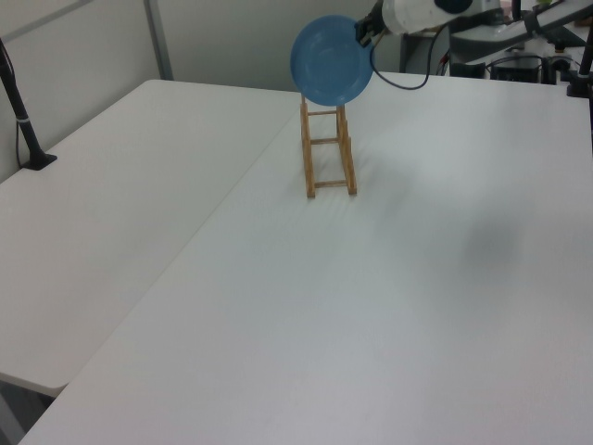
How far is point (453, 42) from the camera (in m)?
1.058
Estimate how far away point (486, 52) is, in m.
1.028
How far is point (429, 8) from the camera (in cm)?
96.5
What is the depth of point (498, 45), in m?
1.014
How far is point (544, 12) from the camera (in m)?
0.953
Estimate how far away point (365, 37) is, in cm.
118.2
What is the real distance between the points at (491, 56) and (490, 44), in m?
0.027
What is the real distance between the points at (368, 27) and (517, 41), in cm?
31.5
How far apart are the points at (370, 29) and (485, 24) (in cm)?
24.6
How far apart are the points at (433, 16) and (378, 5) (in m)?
0.188
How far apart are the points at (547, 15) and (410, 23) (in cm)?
23.2
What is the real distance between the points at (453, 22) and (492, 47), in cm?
8.6
